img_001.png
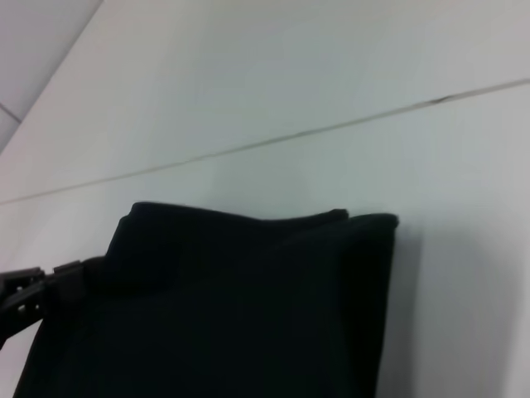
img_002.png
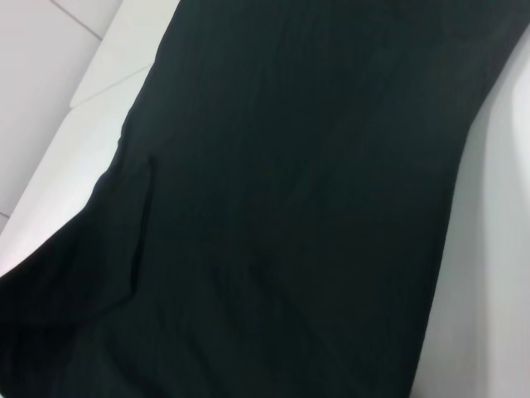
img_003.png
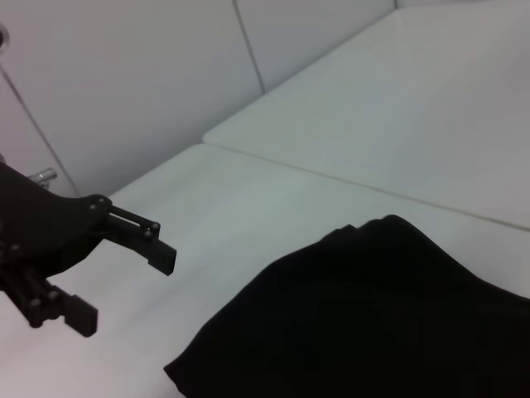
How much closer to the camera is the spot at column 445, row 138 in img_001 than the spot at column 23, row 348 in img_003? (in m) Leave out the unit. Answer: 0.244
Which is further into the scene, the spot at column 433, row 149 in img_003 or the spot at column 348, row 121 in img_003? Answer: spot at column 348, row 121 in img_003
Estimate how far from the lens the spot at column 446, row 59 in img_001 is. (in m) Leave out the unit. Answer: 0.353
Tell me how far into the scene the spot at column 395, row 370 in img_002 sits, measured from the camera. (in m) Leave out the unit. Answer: 0.255
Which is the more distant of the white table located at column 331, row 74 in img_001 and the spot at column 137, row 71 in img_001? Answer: spot at column 137, row 71 in img_001
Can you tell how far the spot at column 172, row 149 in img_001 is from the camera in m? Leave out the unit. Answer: 0.498
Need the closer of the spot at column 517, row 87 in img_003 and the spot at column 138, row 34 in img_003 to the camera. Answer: spot at column 517, row 87 in img_003
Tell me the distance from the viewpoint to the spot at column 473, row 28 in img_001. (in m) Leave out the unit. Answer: 0.356
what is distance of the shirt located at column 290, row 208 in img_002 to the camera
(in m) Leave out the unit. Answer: 0.356
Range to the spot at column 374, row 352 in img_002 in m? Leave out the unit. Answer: 0.262
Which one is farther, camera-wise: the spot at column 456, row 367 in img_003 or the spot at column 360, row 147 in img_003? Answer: spot at column 360, row 147 in img_003
